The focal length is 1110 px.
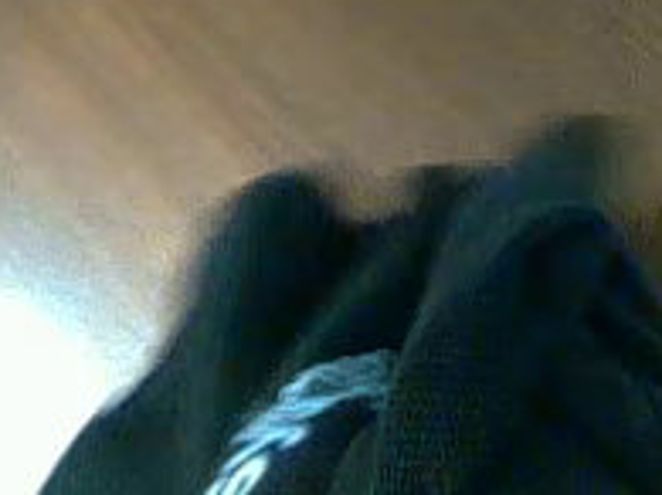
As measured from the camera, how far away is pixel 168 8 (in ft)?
2.21

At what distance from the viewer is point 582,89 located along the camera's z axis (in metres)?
0.55

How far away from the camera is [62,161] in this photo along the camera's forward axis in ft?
2.18

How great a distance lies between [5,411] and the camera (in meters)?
0.62

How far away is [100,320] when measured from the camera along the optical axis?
2.029 feet
